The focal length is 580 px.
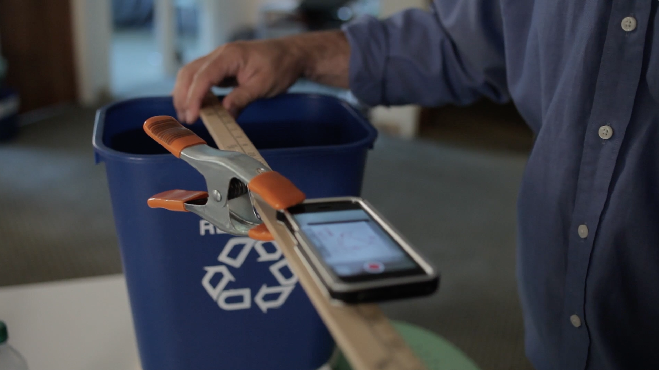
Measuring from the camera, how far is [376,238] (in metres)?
0.38

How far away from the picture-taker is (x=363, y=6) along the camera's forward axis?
3662 millimetres

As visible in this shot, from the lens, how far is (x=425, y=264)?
34cm

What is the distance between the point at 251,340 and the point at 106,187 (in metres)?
1.56

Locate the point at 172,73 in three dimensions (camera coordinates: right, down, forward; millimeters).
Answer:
(-944, -674, 3494)

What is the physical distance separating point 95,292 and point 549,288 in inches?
22.6

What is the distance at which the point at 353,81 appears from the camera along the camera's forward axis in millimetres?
812

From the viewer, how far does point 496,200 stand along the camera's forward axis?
7.09ft

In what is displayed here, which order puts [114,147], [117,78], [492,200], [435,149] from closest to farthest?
[114,147]
[492,200]
[435,149]
[117,78]

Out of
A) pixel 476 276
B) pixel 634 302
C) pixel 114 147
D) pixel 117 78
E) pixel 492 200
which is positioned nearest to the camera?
pixel 634 302

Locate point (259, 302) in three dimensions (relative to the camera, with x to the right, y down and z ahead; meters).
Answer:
(-0.08, 0.13, 0.65)

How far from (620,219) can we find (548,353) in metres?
0.23

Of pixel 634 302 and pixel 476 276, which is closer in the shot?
pixel 634 302

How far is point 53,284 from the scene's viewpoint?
0.77 metres

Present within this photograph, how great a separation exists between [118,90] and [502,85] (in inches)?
108

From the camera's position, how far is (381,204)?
206 cm

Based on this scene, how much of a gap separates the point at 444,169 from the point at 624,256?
1850 millimetres

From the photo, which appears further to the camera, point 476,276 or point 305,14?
point 305,14

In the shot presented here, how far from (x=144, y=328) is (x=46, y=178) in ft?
5.53

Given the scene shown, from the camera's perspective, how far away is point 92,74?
290cm

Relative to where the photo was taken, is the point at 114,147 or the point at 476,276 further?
the point at 476,276

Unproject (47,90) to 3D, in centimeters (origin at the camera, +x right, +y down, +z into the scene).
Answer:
(-135, -45, 277)

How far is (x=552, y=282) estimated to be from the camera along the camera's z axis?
67cm
